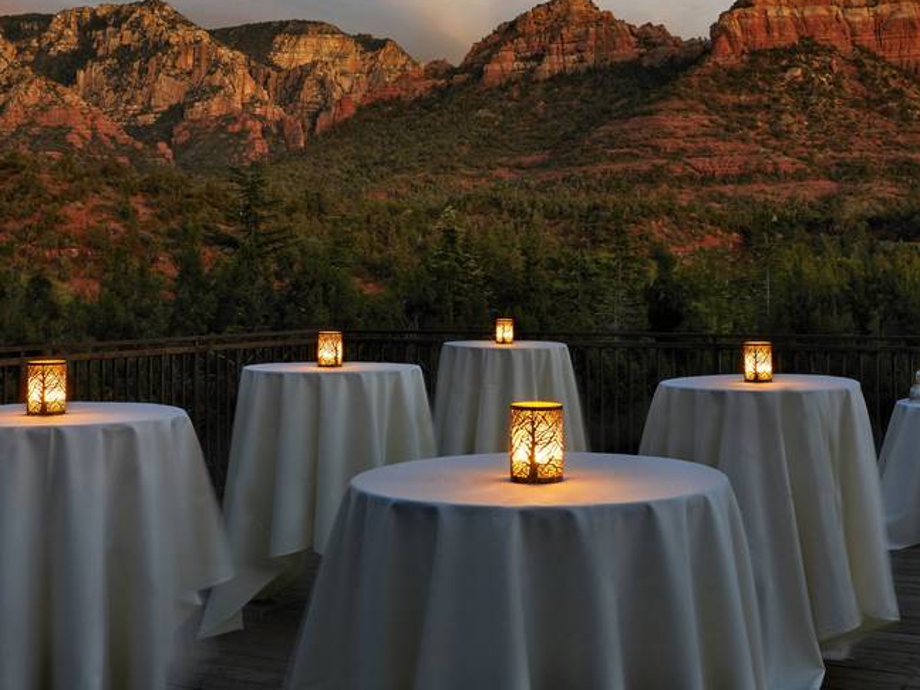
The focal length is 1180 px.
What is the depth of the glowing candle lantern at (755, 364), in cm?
431.2
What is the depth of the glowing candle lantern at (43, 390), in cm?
352.7
